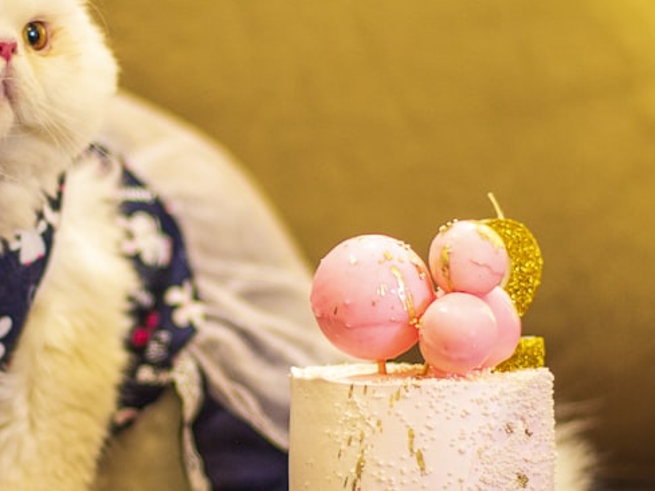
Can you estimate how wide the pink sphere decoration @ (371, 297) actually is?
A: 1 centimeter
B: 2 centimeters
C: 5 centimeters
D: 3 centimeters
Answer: C
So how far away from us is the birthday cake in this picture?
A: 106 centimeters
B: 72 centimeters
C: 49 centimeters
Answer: B
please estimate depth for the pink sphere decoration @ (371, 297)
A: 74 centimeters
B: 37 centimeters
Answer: A
